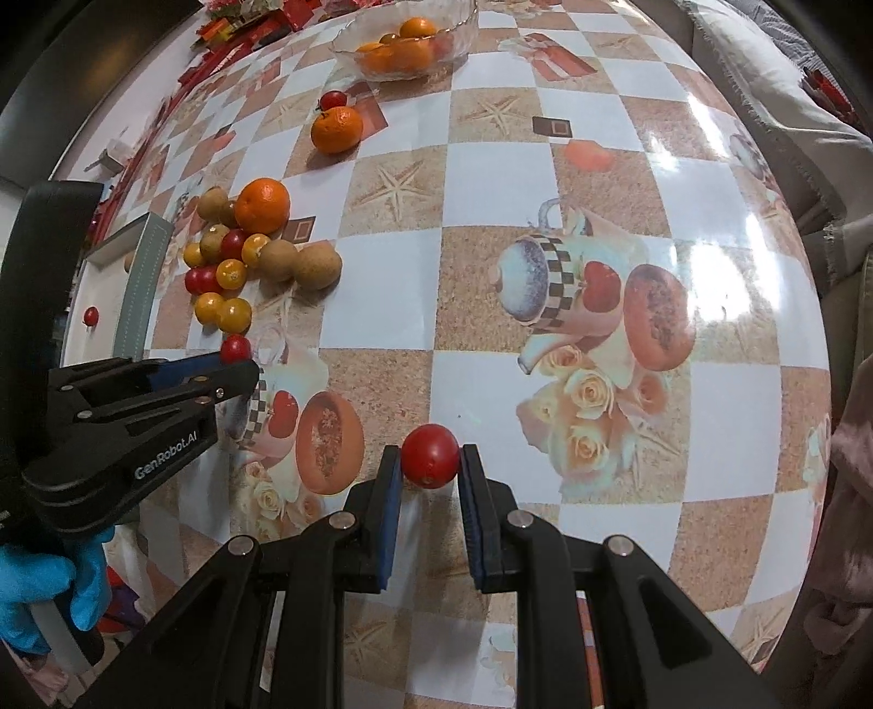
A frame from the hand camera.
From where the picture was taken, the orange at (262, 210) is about 169 mm away.
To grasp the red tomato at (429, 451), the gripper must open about 20 mm.
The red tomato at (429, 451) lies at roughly 107 mm from the camera.
